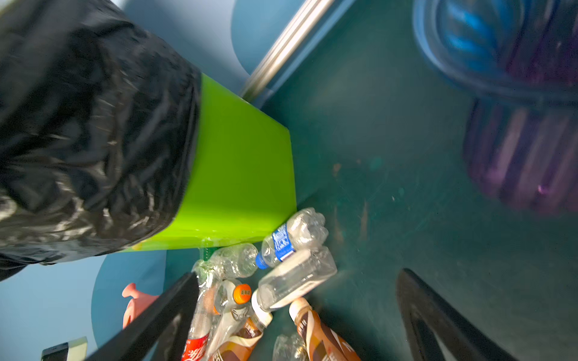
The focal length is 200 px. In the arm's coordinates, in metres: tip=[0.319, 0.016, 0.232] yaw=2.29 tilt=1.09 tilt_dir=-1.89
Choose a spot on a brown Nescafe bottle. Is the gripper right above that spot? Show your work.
Brown Nescafe bottle: at (324, 342)
Where the gripper would land: (417, 264)
Error right in the image ≈ -0.116 m
Error up in the image ≈ -0.085 m
Image right, in the arm's axes = (cos(yaw), sin(yaw)) = (cos(2.29), sin(2.29)) = (-0.659, 0.752)
Image up, in the arm's axes = (-sin(yaw), cos(yaw)) = (-0.752, -0.659)
Move = error right · image right + error up · image up = -0.116 · (-0.659, 0.752) + (-0.085) · (-0.752, -0.659) = (0.140, -0.031) m
New position = tip + move = (0.319, 0.016) + (0.140, -0.031) = (0.459, -0.015) m
Distance to move = √(0.140² + (-0.031)²) = 0.143 m
Lined up (within 0.02 m)? 0.143 ≥ 0.02, so no
